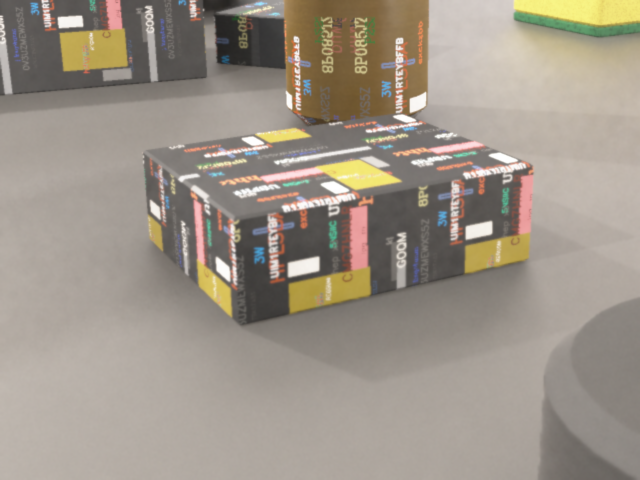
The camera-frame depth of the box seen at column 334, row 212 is 0.27m.
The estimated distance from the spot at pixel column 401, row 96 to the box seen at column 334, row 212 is 0.18m.
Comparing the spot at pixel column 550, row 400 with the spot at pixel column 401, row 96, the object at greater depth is the spot at pixel column 401, row 96.
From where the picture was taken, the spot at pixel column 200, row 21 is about 0.55m away.
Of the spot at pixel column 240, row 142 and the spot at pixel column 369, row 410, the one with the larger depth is the spot at pixel column 240, row 142.
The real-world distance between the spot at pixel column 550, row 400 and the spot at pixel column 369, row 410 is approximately 0.07m.
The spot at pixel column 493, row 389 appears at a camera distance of 0.23m.
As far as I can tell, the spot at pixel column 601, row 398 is 0.16m from the camera.
